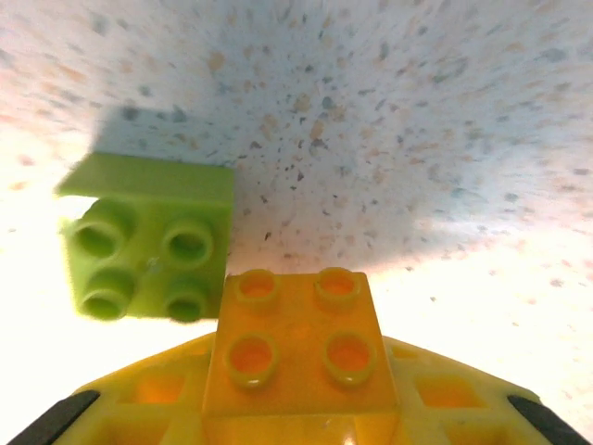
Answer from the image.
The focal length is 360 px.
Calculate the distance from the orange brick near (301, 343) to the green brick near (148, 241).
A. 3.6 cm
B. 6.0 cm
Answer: A
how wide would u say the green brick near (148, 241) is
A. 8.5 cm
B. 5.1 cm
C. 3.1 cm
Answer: C
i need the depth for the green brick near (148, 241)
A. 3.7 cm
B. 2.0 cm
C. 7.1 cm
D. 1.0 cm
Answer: C
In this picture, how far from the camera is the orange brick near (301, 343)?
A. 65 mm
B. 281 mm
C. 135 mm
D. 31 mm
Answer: A
